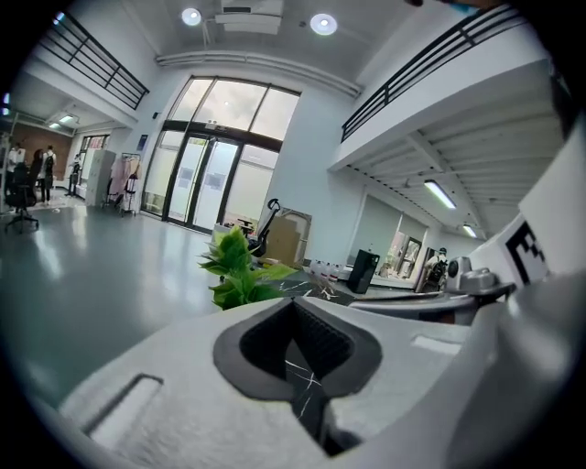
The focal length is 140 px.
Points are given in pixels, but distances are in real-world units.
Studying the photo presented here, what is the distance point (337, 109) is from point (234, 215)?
12.477 feet

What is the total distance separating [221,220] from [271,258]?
61.70 inches

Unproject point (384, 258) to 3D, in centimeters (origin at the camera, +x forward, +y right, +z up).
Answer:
(383.3, 284.6, -82.4)

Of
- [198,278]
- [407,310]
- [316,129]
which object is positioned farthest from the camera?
[316,129]

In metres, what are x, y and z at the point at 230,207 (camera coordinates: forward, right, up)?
(3.141, -1.508, 0.602)

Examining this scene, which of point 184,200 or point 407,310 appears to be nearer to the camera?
point 407,310

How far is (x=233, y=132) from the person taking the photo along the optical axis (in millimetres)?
2799

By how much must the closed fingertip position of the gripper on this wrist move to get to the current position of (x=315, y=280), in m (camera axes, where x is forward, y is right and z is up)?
(2.654, 0.459, -0.952)

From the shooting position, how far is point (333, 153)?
298.9 cm

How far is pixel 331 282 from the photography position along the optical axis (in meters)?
3.266

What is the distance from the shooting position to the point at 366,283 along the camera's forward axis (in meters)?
3.208

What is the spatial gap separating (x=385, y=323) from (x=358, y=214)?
370.6cm

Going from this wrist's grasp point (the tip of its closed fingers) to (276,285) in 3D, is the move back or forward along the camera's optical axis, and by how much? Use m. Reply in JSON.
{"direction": "forward", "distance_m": 0.535}

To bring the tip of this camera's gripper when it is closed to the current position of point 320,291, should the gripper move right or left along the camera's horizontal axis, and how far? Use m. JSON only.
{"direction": "right", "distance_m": 0.136}

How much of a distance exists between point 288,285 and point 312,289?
134 mm

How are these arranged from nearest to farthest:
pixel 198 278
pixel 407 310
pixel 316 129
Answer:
pixel 407 310, pixel 198 278, pixel 316 129

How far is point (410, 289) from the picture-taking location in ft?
13.670

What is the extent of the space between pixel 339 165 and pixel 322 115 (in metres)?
1.460

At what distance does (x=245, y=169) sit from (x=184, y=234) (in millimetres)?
2059

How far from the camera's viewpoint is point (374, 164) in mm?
2600

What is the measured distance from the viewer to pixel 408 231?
3903 millimetres

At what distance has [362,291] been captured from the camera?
3208 millimetres

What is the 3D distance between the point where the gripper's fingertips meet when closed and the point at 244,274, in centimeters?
24.0

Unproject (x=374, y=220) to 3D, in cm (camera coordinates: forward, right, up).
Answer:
(352.6, 228.6, 33.9)

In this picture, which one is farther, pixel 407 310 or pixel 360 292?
pixel 360 292

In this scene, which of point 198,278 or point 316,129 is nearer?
point 198,278

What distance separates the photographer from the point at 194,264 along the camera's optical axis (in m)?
1.840
